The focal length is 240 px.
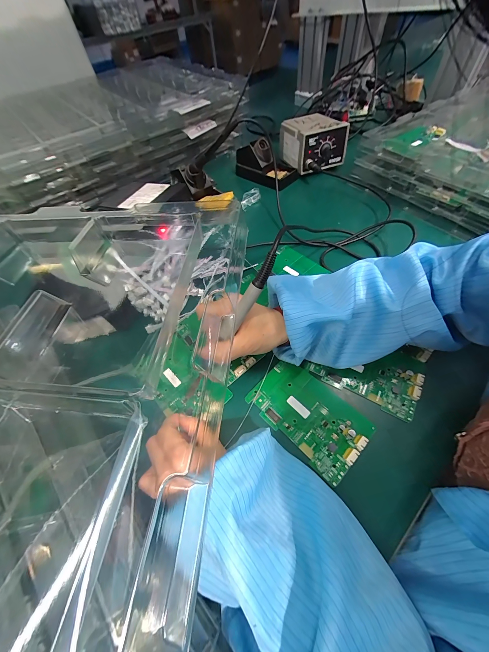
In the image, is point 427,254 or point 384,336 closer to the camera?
point 384,336

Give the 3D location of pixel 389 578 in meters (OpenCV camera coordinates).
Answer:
(0.107, 0.186, 0.176)

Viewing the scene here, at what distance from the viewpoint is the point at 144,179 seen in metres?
0.618

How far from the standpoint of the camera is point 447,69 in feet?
1.912

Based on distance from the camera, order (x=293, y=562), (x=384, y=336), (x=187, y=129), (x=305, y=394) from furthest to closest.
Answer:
1. (x=187, y=129)
2. (x=305, y=394)
3. (x=384, y=336)
4. (x=293, y=562)

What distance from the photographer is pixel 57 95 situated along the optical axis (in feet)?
2.128

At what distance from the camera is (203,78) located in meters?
0.672

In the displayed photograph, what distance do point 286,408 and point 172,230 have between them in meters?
0.359

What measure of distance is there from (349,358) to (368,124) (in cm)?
84.3

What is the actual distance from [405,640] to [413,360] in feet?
0.825

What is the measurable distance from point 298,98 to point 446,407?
1102 mm

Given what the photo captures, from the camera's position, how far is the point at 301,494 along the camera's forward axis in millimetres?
228

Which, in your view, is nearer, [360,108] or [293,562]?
[293,562]

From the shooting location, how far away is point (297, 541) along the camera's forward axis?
0.202 metres

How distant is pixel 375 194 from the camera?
533mm

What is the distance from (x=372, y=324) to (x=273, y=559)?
238 mm

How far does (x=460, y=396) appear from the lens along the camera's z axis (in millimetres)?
272

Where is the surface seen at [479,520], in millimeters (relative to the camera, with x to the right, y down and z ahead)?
(153, 127, 156)

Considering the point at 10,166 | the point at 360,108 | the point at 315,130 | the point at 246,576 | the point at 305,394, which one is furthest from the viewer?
the point at 360,108

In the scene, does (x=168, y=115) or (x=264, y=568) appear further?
(x=168, y=115)

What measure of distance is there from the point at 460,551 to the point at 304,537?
10.9 cm

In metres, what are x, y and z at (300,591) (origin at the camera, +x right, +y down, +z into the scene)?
(0.041, 0.194, 0.175)

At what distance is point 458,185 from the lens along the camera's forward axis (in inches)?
16.65
